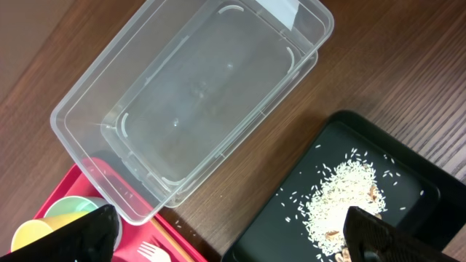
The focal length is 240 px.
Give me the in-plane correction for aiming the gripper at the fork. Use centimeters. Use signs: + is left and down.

+12.6, +24.7

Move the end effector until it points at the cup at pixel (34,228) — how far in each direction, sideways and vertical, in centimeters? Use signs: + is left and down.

+25.5, +17.1

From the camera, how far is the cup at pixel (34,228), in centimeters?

30.3

